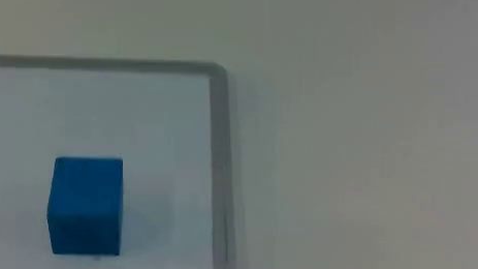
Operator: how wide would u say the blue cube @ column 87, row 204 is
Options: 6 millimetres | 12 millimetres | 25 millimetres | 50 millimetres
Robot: 50 millimetres
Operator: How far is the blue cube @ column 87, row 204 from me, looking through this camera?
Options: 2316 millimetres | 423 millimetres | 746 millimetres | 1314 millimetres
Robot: 423 millimetres
